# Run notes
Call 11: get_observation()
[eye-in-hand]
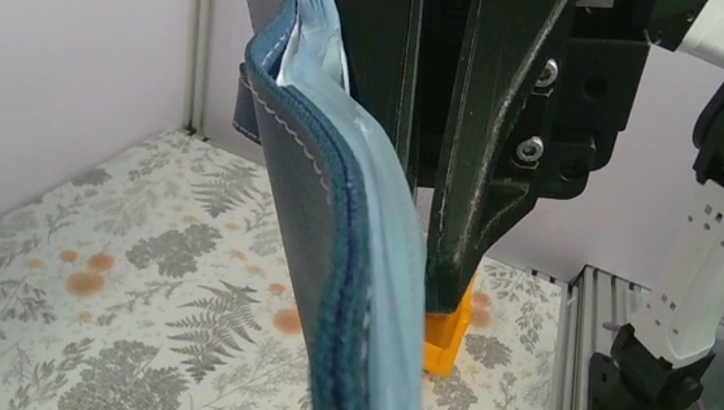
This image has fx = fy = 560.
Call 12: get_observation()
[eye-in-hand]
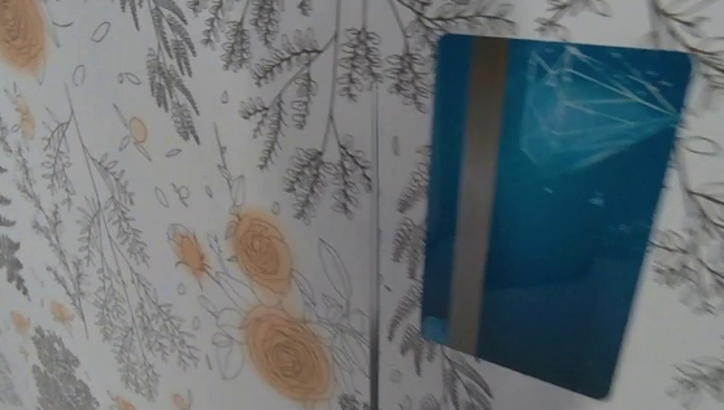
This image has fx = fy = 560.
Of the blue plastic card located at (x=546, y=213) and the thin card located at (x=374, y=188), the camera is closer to the blue plastic card.
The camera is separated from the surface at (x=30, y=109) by 240mm.
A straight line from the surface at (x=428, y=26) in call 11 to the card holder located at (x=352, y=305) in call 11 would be 93mm long.
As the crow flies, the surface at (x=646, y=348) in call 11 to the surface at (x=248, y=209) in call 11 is 549mm.
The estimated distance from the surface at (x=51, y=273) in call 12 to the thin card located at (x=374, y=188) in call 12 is 210mm.
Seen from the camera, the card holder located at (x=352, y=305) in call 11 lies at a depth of 77mm.
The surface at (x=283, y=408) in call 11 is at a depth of 559mm.
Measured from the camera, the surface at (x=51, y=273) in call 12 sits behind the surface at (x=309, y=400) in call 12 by 79mm.
